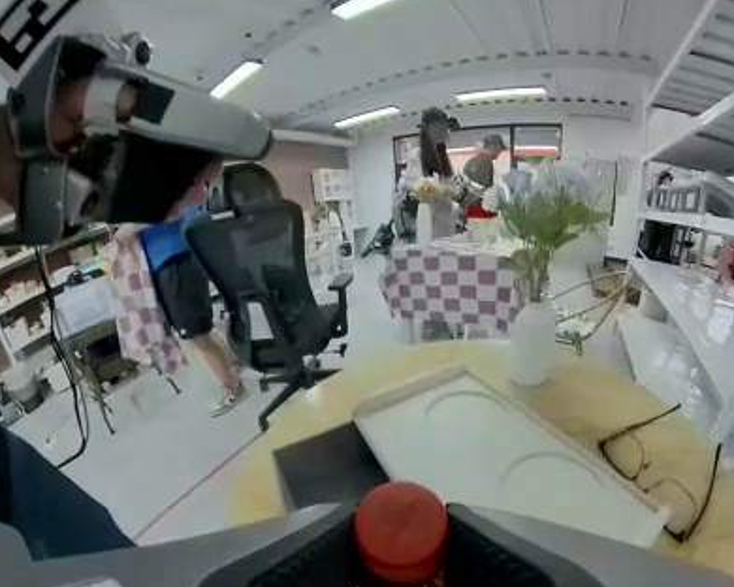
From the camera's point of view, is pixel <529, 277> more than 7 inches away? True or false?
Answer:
true
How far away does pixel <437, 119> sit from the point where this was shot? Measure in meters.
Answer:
1.619 meters
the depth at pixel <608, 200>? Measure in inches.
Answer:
147.9 inches
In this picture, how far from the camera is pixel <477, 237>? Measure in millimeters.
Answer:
1585 millimeters
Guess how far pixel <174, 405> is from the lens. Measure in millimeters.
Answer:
1725 millimeters
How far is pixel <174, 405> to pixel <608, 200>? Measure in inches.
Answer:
240.6 inches
